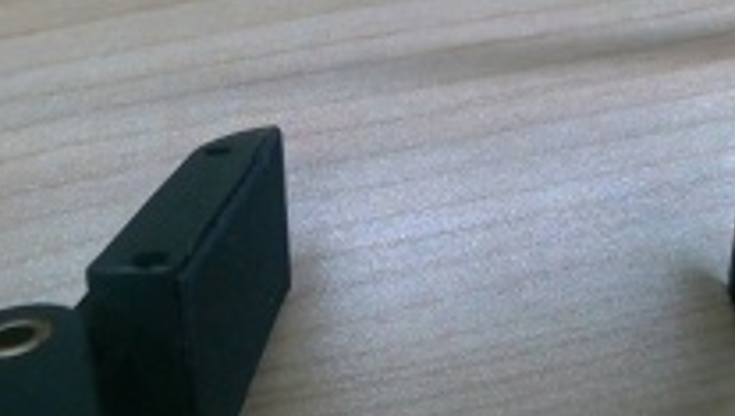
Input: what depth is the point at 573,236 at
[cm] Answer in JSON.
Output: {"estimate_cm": 10.9}
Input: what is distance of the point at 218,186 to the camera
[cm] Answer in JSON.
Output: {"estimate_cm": 7.9}
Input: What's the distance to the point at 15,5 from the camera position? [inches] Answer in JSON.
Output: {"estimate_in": 5.2}
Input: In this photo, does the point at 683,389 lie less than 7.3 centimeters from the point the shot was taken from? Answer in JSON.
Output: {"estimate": false}
